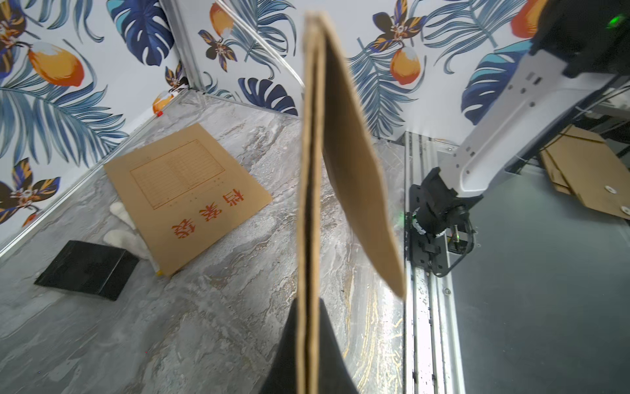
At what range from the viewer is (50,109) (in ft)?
1.38

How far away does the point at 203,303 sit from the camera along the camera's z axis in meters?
0.37

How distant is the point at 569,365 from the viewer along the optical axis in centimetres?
36.4

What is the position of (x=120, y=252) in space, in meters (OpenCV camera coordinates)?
(-0.315, 0.104, 0.366)

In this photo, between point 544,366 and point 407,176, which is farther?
point 407,176

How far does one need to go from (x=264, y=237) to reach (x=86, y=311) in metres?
0.30

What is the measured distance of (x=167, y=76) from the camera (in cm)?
67.0

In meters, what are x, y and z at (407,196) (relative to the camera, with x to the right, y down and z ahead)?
(0.239, 0.022, 0.545)

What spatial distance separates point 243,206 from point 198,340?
233mm

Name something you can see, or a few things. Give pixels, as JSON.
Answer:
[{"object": "bag", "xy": [308, 170]}]

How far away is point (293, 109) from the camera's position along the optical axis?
76.3 centimetres

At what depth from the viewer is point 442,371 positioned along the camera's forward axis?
13.59 inches

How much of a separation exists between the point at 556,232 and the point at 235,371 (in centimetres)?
72.6

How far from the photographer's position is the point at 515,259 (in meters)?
0.47

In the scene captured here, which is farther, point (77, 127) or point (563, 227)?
point (563, 227)

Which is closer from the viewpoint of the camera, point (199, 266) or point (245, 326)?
point (245, 326)

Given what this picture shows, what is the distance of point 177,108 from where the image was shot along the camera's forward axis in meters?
0.67

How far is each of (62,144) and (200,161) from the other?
10.15 inches
